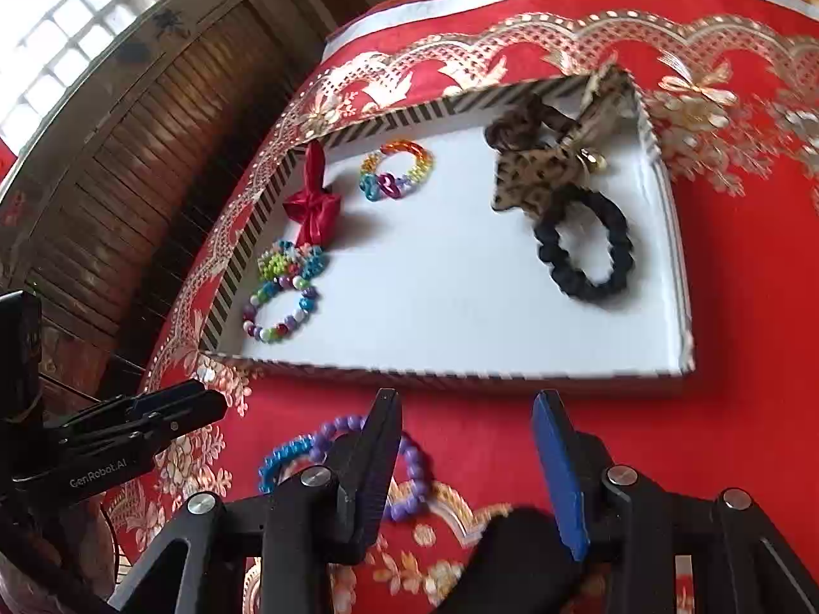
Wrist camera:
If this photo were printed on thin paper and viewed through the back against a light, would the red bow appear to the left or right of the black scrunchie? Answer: Right
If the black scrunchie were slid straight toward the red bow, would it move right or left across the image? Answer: Left
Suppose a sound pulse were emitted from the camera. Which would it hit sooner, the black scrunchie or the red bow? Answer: The black scrunchie
